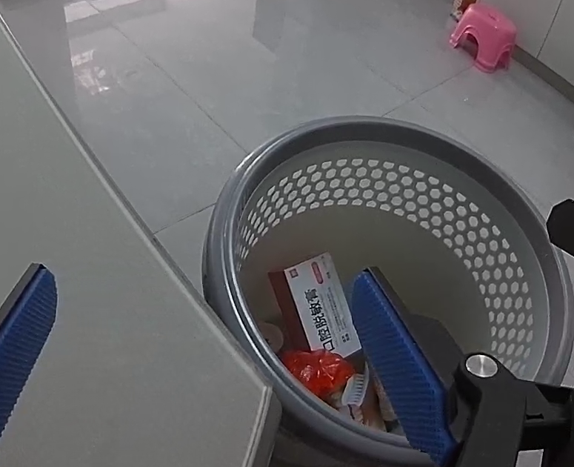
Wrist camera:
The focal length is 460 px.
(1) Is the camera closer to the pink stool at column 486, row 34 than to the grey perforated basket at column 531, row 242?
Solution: no
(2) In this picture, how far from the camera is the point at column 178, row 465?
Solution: Its depth is about 16.8 cm.
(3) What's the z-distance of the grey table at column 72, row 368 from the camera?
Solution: Its depth is about 18.1 cm.
